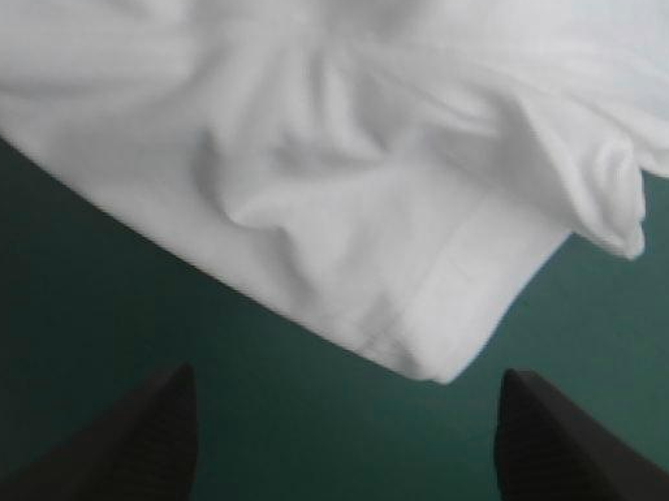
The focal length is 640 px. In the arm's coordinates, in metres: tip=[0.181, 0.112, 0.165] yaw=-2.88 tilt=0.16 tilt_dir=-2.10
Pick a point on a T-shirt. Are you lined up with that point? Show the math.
T-shirt: at (439, 143)
Where the gripper would land: (317, 291)
Offset right in the picture ≈ 0.036 m
Offset up in the picture ≈ 0.044 m
Picture right, in the arm's axes = (cos(yaw), sin(yaw)) = (cos(-2.88), sin(-2.88)) = (-0.966, -0.259)
Picture up, in the arm's axes = (-sin(yaw), cos(yaw)) = (0.259, -0.966)
Move = offset right · picture right + offset up · picture up = 0.036 · (-0.966, -0.259) + 0.044 · (0.259, -0.966) = (-0.023, -0.052) m
Goal = tip + move = (0.181, 0.112) + (-0.023, -0.052) = (0.158, 0.060) m
Length of the move = √((-0.023)² + (-0.052)²) = 0.057 m
Lined up (within 0.02 m)? 0.057 ≥ 0.02, so no
